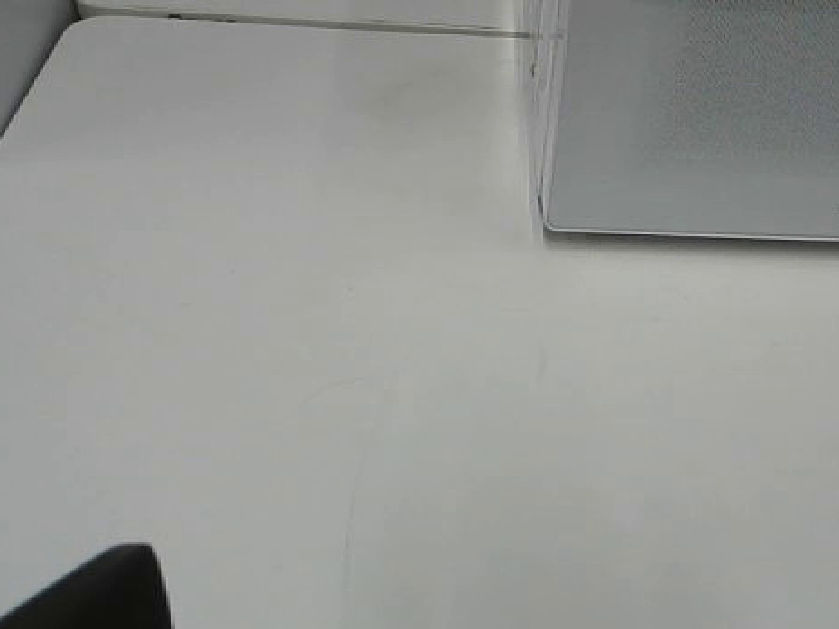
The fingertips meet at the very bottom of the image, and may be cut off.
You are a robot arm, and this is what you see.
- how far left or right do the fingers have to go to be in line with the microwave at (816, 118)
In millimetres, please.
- Right 163 millimetres.
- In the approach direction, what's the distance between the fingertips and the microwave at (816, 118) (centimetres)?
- 40.2 centimetres.
